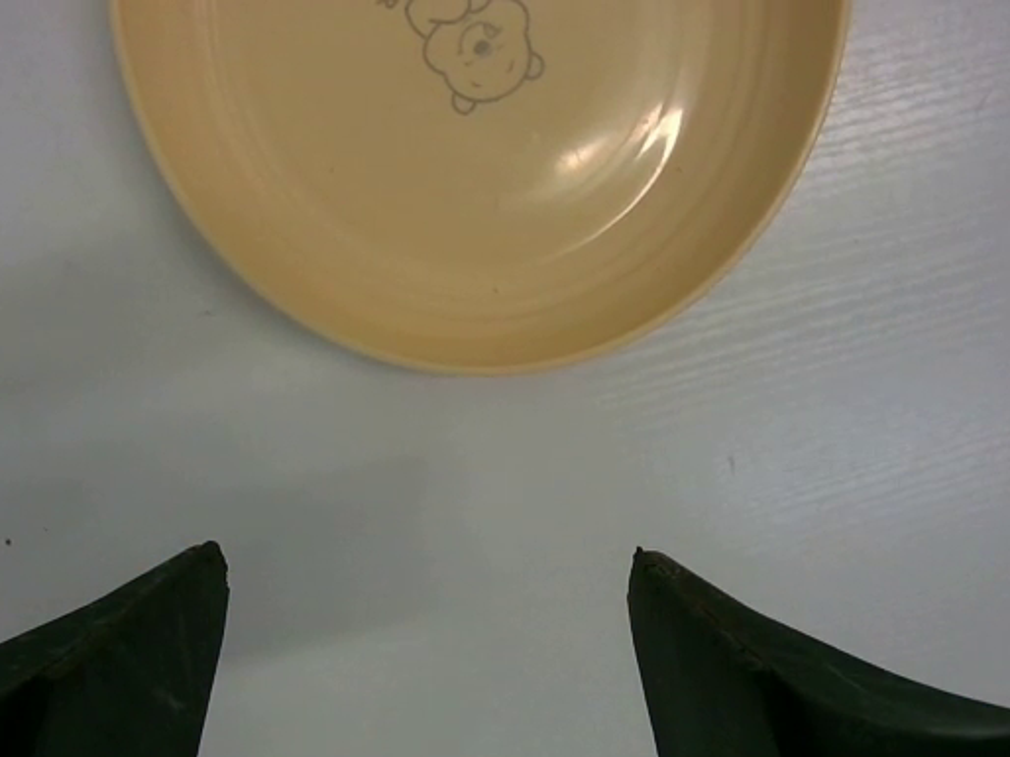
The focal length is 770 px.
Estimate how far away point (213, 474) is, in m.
0.261
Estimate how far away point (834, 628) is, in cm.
29.3
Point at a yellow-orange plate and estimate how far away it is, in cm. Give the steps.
Position in the image: (466, 185)
Edges: (171, 186), (790, 186)
Apparent span = 790 - 171 = 619 px
True span ≈ 17.5 cm
Depth = focal length × true span / apparent span = 770 × 17.5 / 619 = 21.8 cm
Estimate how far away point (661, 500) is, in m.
0.273
